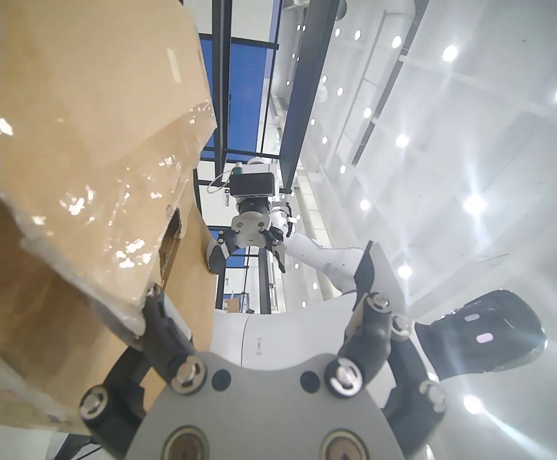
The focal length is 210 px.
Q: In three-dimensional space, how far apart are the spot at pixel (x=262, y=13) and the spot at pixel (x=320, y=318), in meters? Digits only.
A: 2.905
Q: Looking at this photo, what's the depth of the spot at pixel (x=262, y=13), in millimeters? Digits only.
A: 2008
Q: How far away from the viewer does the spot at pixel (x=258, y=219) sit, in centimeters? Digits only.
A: 37.1
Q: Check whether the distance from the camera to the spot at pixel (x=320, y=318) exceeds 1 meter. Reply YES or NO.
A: NO
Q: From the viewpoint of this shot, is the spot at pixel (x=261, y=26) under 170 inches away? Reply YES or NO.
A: YES
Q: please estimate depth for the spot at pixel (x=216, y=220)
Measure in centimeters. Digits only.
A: 404.2
